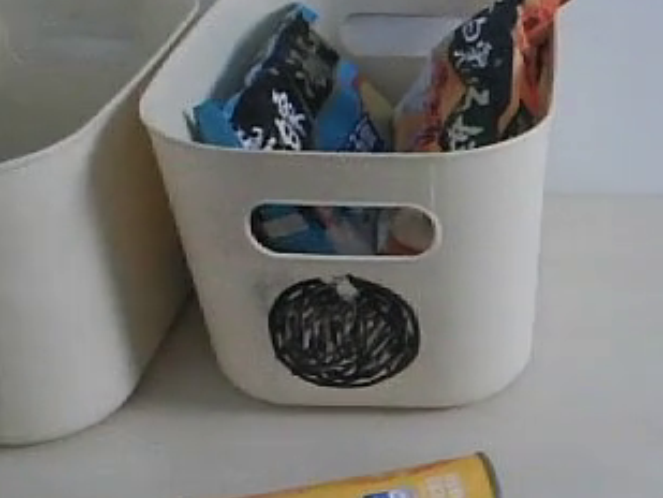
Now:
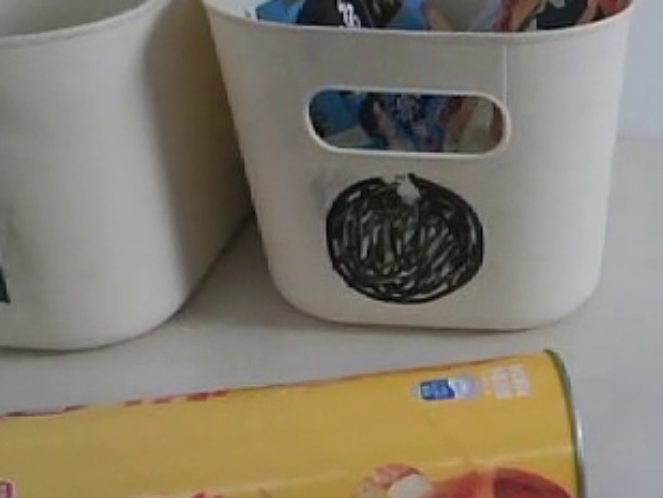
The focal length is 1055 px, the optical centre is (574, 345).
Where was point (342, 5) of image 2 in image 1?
[276, 96]
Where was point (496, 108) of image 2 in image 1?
[426, 216]
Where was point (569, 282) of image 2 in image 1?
[502, 360]
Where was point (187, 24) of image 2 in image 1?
[128, 137]
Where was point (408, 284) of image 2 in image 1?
[350, 370]
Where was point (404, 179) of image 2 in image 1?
[342, 279]
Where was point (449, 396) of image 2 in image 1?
out of view
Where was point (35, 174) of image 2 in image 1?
out of view
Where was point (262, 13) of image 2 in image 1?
[200, 116]
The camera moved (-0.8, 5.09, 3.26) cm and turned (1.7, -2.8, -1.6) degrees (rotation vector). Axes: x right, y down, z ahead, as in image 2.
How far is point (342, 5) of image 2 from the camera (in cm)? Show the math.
Match in image 1: (276, 96)
Lens distortion: small
Corrected for the turn = (276, 96) rotated by (-1.7, 2.8, 1.6) degrees = (339, 124)
Disparity in y = 124 - 5 = 119 px
Pixels from centre = 124 - 345 = -221 px
Depth = (focal length * move down - pixels from centre * move ahead) / disparity = (1055 * 5.09 - (-221) * 3.26) / 119 = (5369.95 - (-720.46)) / 119 = 6090.41 / 119 = 51.2 cm
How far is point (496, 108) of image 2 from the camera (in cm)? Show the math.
Match in image 1: (426, 216)
Lens distortion: small
Corrected for the turn = (426, 216) rotated by (-1.7, 2.8, 1.6) degrees = (482, 245)
Disparity in y = 245 - 108 = 137 px
Pixels from centre = 245 - 345 = -100 px
Depth = (focal length * move down - pixels from centre * move ahead) / disparity = (1055 * 5.09 - (-100) * 3.26) / 137 = (5369.95 - (-326)) / 137 = 5695.95 / 137 = 41.6 cm
